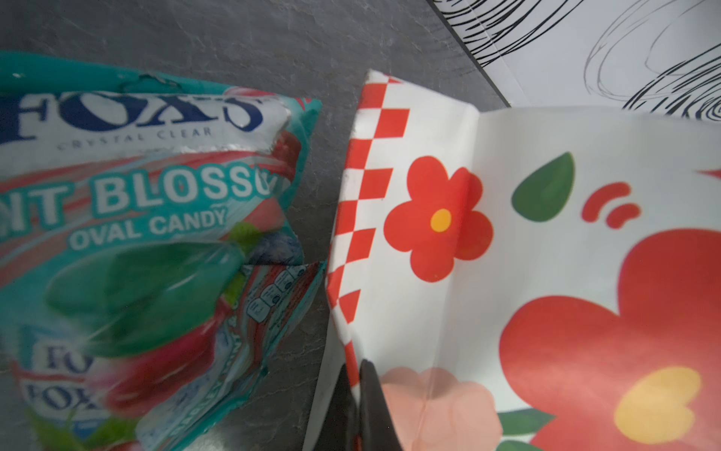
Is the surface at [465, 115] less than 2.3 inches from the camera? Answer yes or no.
no
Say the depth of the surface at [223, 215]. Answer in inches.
around 3.4 inches
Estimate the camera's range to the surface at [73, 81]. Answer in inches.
around 3.3 inches
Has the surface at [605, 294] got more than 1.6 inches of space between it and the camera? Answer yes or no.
yes
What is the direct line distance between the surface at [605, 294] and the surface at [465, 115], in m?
around 0.074 meters
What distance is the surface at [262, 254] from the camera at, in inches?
around 4.6 inches
